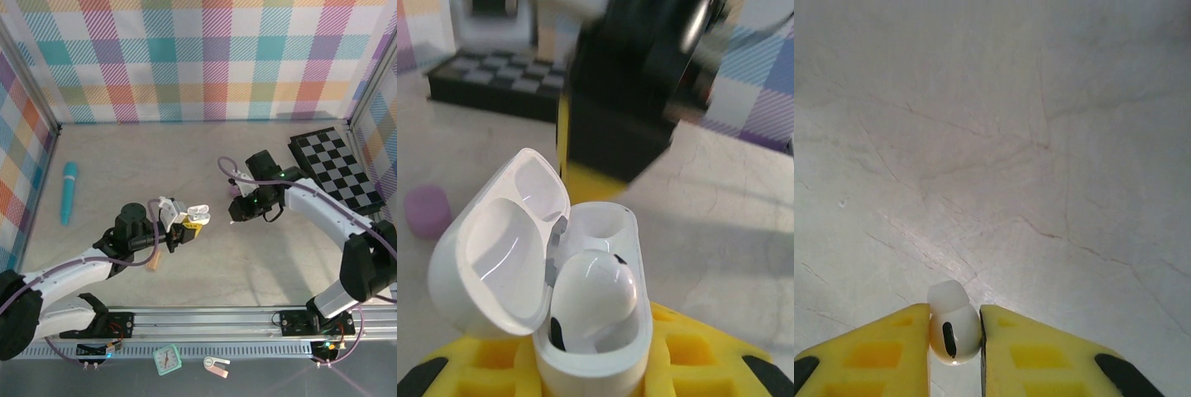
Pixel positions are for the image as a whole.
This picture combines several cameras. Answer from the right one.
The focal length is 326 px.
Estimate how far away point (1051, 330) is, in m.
0.07
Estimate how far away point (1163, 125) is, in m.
0.17
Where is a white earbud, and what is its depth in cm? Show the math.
Pixel: (953, 308)
Endpoints: (952, 280), (957, 363)
Apparent size = √((957 - 952)² + (363 - 280)²) = 83 px
Real size ≈ 2.2 cm
Depth = focal length · real size / apparent size = 326 · 2.2 / 83 = 8.6 cm
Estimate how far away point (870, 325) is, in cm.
7.7
